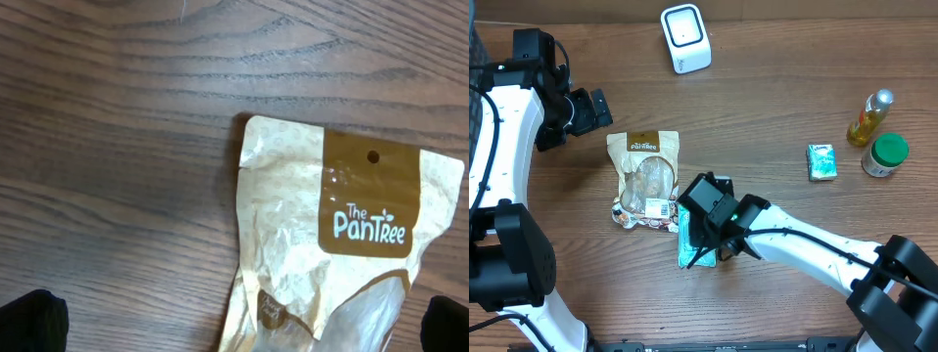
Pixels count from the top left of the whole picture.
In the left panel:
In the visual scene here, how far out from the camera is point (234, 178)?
0.719 ft

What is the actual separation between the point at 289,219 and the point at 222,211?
0.149ft

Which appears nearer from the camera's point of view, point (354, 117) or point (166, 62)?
point (166, 62)

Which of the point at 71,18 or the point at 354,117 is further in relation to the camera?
the point at 354,117

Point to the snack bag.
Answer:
(356,225)

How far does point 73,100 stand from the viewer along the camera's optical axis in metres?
0.194

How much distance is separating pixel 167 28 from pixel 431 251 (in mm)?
222

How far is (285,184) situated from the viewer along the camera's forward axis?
0.637 ft

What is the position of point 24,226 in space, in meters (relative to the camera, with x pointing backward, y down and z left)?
(-0.206, 0.027, 0.114)

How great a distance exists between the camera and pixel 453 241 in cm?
25.8

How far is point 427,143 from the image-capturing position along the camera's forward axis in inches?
9.25

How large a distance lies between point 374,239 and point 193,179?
106 mm

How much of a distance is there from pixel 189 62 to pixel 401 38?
12.3 cm

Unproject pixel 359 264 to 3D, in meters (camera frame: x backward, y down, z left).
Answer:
(-0.203, 0.048, -0.068)

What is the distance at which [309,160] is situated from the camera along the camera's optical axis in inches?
7.76

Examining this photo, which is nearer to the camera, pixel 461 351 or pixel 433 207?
pixel 461 351

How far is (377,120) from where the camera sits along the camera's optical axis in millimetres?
225

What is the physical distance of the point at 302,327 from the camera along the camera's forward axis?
21.2 cm
